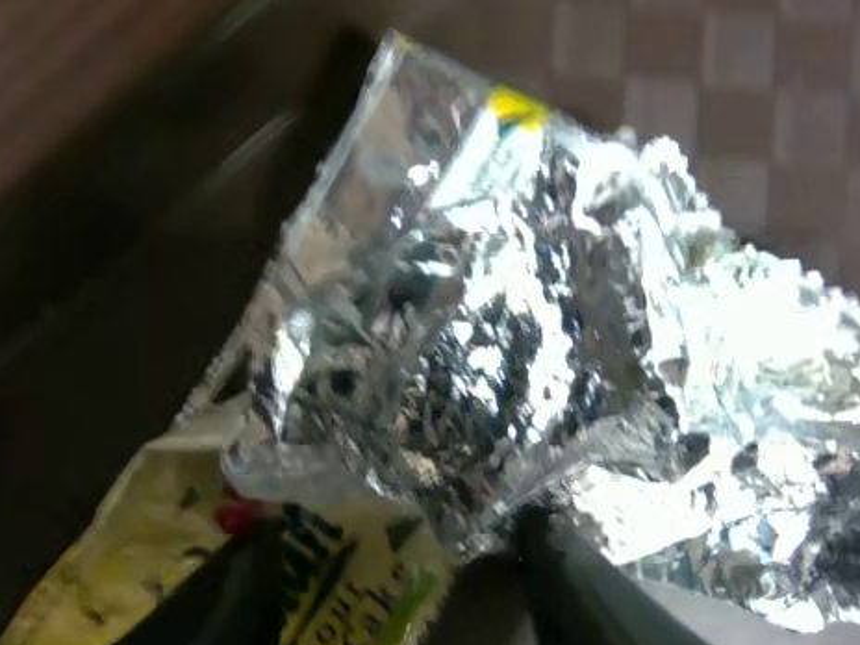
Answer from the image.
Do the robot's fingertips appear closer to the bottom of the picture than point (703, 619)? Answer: no
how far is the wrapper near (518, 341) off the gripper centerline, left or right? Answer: 0.6 inches to the right
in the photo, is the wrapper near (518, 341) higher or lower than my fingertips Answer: higher
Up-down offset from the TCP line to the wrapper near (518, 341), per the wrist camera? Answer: 1.4 inches up
